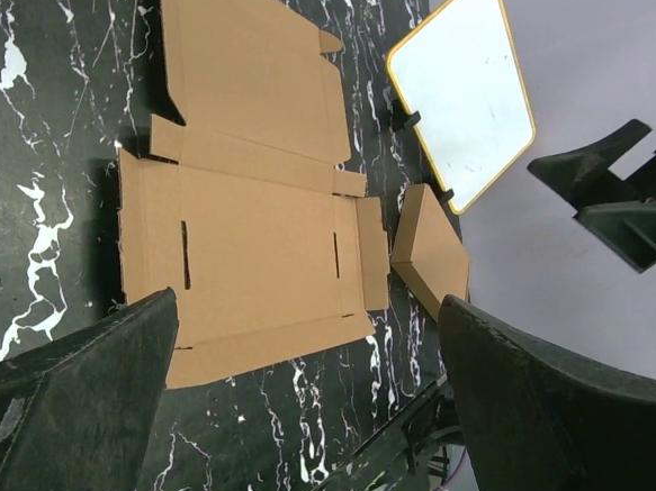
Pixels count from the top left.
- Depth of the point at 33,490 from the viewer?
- Approximately 7.2 cm.
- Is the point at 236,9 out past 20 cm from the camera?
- yes
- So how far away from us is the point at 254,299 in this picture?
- I'd say 36.5 cm.
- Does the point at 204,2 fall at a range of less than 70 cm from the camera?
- yes
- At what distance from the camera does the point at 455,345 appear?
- 13.1 cm.
